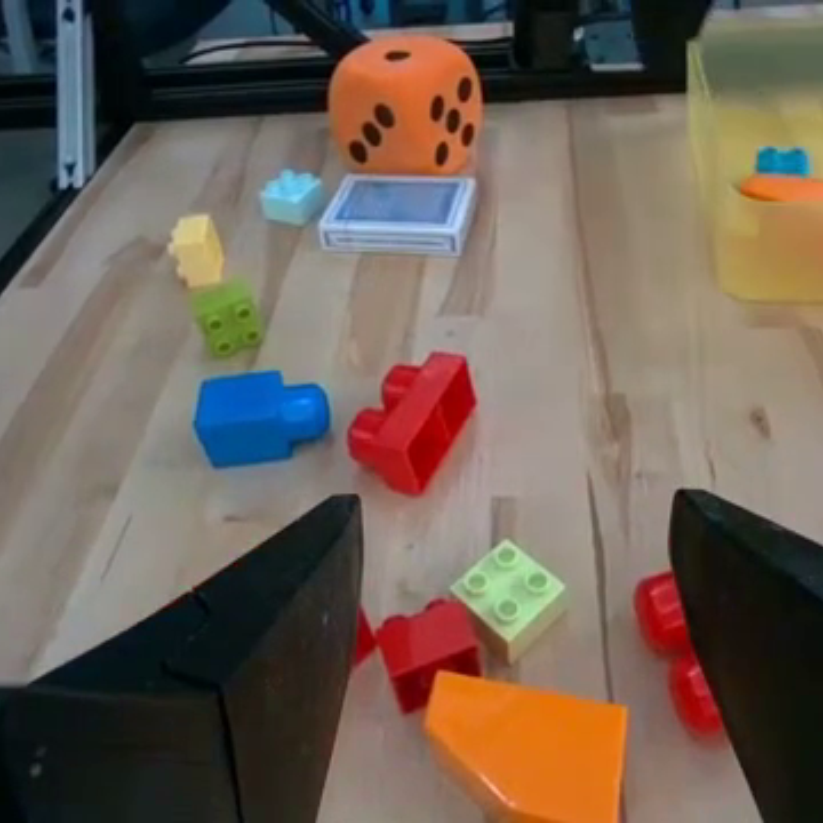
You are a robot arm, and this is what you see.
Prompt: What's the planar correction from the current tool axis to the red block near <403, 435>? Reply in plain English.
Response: The sideways and vertical offset from the gripper's axis to the red block near <403, 435> is 1.4 inches to the left and 2.7 inches down.

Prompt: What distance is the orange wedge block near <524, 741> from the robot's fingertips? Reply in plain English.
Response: That's about 5.7 inches.

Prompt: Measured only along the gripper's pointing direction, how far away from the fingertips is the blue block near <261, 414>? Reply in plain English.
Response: Looks like 8.7 inches.

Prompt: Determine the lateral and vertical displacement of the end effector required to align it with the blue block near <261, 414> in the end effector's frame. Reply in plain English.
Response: Go 4.0 inches to the left and 2.6 inches down.

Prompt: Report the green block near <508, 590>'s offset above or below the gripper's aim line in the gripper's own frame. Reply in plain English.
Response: Should be 4.2 inches down.

